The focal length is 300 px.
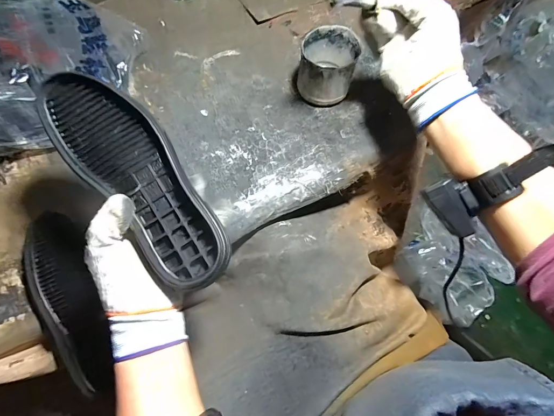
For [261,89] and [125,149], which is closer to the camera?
[125,149]

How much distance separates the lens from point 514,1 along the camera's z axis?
890mm

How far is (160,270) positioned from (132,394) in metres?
0.11

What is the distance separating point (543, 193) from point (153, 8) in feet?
2.40

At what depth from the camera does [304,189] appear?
485 mm

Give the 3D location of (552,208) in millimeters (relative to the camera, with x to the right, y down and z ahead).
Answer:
(274, 0, 301)

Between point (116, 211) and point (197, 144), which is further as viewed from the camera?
point (197, 144)

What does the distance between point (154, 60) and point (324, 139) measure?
0.36 metres

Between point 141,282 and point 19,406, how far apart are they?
616mm

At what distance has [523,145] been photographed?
31.8 centimetres

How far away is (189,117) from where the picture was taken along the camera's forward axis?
535 millimetres

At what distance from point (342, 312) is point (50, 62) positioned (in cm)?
59.3

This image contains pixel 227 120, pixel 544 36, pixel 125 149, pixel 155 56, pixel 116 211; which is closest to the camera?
pixel 116 211

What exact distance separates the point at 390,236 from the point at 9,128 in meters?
0.64

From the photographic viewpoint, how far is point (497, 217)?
326mm

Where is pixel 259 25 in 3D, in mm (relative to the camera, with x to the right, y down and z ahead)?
(-34, -364, 602)

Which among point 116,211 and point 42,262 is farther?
point 42,262

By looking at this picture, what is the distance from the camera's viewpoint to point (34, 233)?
0.42 m

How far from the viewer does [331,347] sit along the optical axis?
44.9 centimetres

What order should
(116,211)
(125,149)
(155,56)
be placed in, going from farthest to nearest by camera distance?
(155,56), (125,149), (116,211)

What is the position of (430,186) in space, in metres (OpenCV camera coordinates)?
(0.182, -0.025, 0.357)

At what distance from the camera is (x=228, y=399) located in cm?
44.1

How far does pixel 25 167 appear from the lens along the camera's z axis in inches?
19.97
